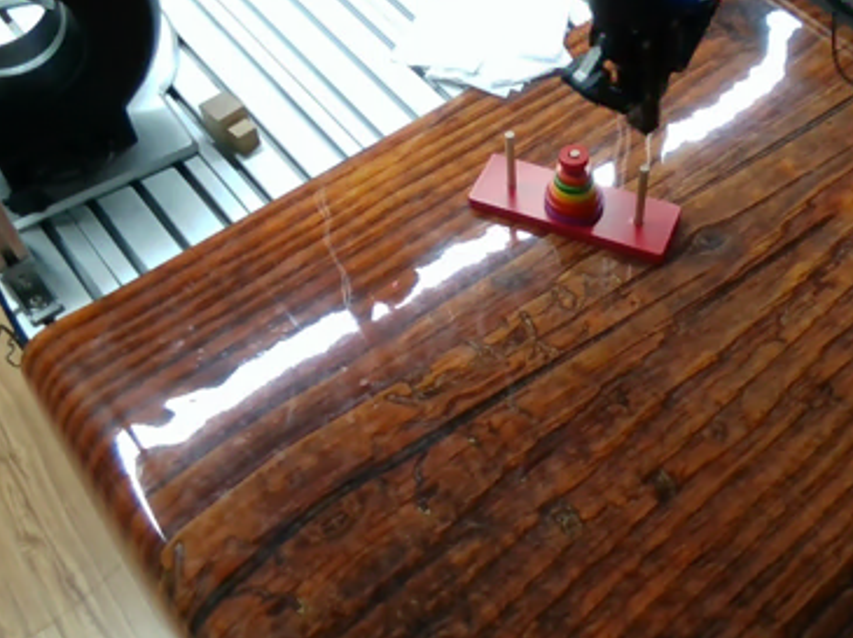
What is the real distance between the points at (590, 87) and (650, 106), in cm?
8.1
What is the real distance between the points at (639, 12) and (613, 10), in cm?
1.6
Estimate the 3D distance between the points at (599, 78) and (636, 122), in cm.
7.6
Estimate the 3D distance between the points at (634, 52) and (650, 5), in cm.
5.7
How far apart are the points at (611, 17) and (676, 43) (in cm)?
7.1
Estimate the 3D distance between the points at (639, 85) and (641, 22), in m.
0.07
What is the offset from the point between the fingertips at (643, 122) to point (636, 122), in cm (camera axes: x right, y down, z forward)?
-0.6, 0.3, -2.1
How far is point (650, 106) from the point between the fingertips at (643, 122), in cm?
3.1
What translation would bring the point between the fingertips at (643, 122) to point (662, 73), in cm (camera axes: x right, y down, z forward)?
1.0, -2.6, -4.8
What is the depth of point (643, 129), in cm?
77.7
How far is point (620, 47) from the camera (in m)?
0.69
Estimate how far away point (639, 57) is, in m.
0.70
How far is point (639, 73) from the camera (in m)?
0.71
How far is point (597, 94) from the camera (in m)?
0.70
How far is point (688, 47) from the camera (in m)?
0.74
